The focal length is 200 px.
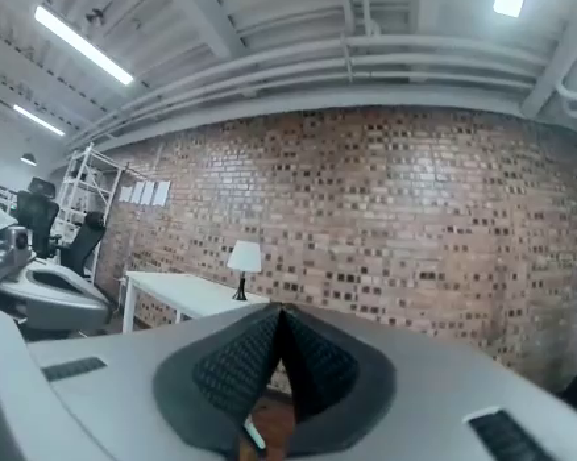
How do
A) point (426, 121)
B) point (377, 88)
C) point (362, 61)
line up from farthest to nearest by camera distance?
point (377, 88), point (426, 121), point (362, 61)

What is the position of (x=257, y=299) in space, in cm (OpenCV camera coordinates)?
(-20.3, 46.4, 130.5)

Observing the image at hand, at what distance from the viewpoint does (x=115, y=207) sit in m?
2.249

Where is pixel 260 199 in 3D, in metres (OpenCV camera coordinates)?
(-0.225, -0.244, 1.547)

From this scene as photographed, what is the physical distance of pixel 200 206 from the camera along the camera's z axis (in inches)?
67.83

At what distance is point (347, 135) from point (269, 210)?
0.854 m

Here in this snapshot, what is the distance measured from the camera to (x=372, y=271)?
1.220 metres

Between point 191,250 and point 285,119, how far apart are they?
1460mm

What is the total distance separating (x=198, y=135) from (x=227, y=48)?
1.020 m

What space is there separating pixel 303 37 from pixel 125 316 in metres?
2.597

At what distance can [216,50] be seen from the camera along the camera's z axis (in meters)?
1.194

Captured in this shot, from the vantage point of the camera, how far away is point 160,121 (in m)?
2.277

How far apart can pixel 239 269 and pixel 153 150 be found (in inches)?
87.60

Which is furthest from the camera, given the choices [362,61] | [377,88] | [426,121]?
[377,88]

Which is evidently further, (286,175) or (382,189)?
(286,175)

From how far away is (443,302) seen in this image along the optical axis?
3.434ft

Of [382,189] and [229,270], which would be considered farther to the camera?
[229,270]

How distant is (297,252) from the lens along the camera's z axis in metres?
1.391

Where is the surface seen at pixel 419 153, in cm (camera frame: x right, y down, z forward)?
(95.8, -53.0, 122.2)

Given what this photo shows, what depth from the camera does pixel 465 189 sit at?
108.9 cm

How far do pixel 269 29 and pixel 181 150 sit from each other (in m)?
1.580

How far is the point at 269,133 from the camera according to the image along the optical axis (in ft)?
5.374
